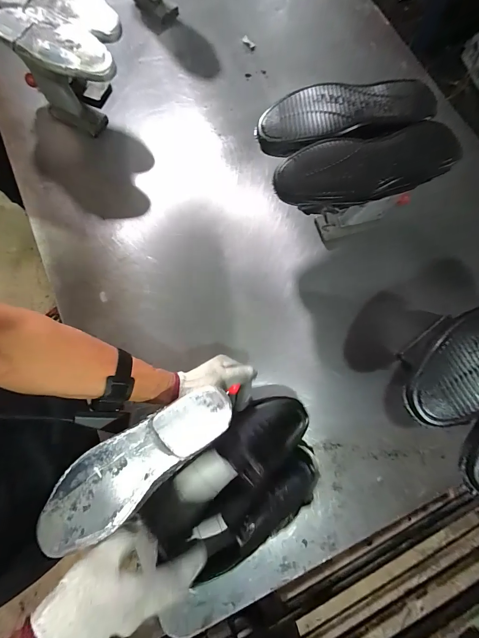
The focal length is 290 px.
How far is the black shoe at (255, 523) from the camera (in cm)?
44.1
